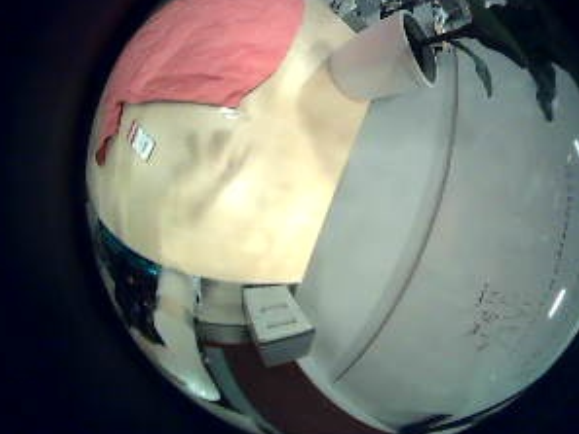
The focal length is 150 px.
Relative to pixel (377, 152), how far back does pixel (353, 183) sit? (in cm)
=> 14.9 cm
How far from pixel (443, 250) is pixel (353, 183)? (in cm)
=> 64.1 cm
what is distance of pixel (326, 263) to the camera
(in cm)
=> 101.1 cm
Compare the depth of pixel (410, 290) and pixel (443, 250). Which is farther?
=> pixel (410, 290)
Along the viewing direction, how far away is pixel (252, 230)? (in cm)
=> 34.3 cm
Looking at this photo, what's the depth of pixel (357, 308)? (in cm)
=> 75.5 cm
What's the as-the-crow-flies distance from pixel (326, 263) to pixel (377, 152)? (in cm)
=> 82.2 cm
